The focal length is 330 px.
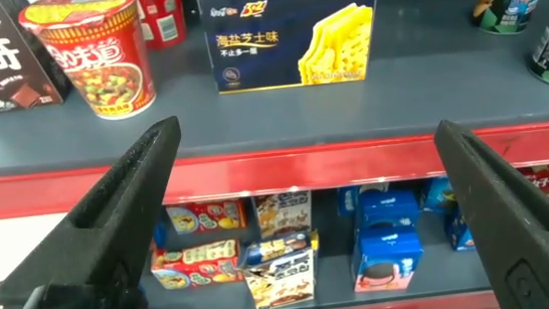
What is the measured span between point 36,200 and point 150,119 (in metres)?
0.123

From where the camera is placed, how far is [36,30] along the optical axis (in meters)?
0.258

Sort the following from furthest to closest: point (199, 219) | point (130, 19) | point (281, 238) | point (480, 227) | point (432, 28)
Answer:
point (199, 219) → point (281, 238) → point (432, 28) → point (130, 19) → point (480, 227)

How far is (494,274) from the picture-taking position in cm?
9.0

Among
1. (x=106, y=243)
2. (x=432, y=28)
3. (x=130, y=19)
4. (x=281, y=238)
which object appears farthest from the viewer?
(x=281, y=238)

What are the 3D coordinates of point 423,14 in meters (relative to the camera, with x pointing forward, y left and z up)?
(0.451, -0.211, 0.197)

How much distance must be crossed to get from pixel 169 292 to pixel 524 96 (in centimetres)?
62.8

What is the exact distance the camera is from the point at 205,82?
361 millimetres

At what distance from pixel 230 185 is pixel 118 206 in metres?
0.218

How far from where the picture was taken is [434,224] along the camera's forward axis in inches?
26.18

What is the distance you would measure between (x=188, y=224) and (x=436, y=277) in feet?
1.593

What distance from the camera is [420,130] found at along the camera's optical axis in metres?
0.287

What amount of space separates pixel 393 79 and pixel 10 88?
39.8 centimetres

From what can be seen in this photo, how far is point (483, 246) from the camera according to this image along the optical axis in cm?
9.5

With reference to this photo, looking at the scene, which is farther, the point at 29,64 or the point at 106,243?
the point at 29,64

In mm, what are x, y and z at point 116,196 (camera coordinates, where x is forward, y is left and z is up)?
(91, 44, -12)

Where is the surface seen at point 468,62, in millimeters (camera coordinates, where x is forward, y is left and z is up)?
(357, -216, 102)

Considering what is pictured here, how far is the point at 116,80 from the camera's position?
0.303 m

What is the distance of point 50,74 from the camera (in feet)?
1.121

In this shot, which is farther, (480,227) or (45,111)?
(45,111)

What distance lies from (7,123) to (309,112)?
31.1 cm

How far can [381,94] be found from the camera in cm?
32.5

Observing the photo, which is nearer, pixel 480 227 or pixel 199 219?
pixel 480 227
